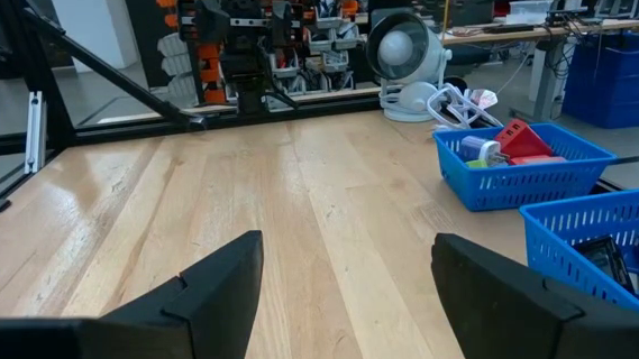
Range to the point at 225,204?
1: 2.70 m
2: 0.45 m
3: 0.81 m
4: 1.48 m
2: 0.45 m
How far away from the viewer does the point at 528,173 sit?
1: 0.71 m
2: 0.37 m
2: 0.37 m
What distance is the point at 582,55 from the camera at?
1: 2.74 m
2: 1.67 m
1: 2.74 m
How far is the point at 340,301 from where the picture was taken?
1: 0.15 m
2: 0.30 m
2: 0.30 m
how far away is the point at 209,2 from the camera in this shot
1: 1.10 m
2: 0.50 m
2: 0.50 m
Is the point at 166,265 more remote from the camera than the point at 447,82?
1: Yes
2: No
2: No
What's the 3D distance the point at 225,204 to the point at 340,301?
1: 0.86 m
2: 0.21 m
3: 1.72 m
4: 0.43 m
2: 0.21 m
